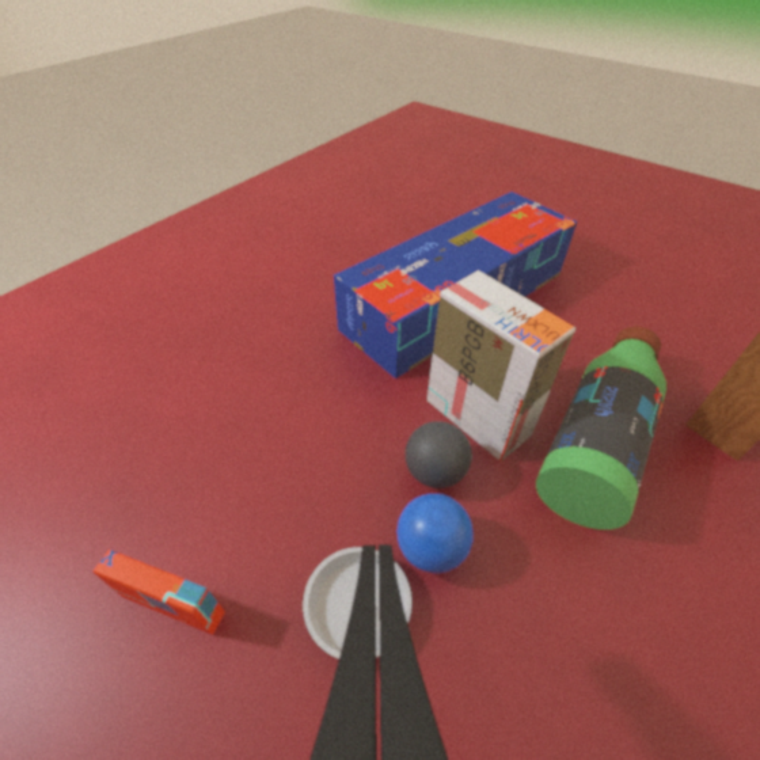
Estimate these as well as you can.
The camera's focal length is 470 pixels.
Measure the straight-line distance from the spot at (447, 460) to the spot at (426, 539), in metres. 0.05
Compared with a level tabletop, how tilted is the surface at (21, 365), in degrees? 0
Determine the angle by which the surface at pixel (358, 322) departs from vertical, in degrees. 0
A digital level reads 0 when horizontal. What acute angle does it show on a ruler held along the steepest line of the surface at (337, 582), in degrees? 0
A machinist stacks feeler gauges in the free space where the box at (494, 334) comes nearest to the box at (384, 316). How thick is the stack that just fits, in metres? 0.03
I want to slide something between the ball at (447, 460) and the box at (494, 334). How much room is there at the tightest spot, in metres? 0.02
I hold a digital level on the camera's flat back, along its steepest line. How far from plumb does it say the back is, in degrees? 48
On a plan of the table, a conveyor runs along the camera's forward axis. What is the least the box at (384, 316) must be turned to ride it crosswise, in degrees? 40
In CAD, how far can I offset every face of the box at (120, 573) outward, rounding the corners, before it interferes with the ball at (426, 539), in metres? 0.09
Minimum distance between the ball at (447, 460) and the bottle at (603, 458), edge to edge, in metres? 0.04
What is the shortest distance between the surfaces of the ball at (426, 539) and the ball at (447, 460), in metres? 0.01
